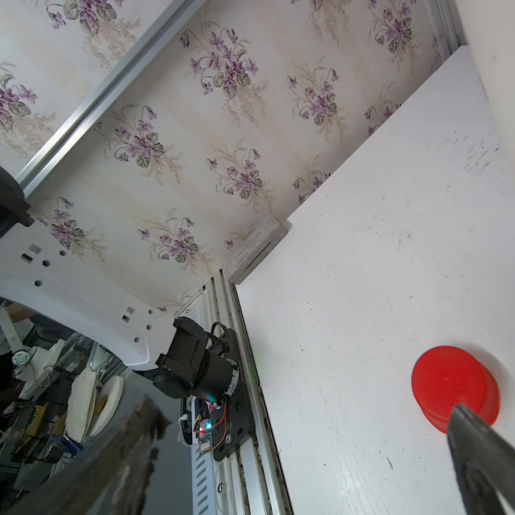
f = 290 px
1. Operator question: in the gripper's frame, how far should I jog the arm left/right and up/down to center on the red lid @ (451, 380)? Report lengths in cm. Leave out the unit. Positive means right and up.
[13.6, -12.1]
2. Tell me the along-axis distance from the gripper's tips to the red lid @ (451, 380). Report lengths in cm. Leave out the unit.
12.5
